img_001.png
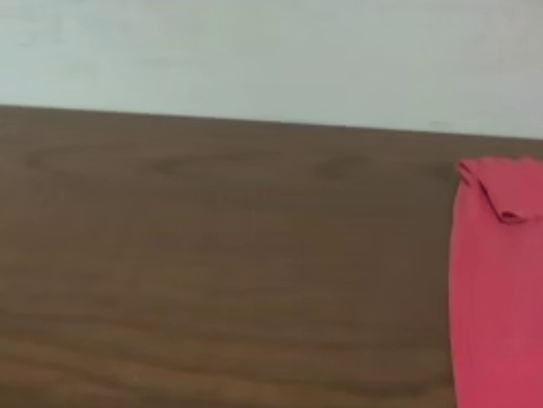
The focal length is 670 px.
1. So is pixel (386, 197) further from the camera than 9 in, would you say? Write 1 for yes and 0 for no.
1
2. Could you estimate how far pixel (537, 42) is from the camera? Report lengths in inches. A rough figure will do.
22 in
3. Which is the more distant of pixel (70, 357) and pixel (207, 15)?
pixel (207, 15)
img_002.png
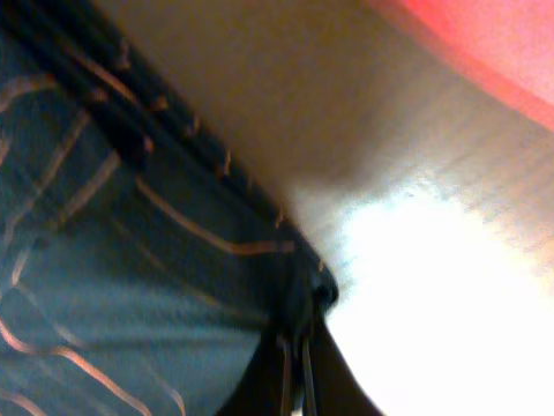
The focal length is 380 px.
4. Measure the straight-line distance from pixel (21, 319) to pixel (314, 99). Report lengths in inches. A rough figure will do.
4 in
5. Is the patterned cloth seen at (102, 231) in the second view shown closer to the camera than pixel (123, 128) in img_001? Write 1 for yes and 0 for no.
1
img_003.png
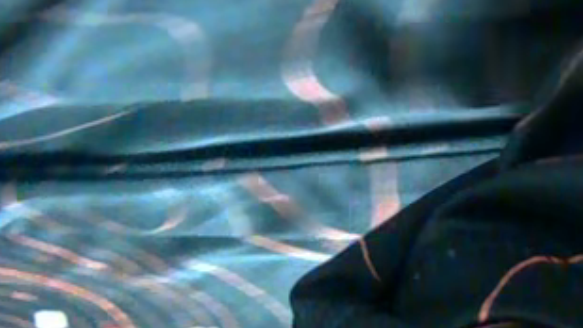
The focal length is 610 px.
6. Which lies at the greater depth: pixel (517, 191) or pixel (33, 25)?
pixel (33, 25)
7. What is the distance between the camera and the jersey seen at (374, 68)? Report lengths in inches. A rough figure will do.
5 in
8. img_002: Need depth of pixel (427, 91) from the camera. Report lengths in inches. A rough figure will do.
3 in
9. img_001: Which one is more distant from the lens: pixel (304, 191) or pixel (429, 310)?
pixel (304, 191)
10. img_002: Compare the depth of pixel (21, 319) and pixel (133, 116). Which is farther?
pixel (21, 319)
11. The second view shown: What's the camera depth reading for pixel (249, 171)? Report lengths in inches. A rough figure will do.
3 in
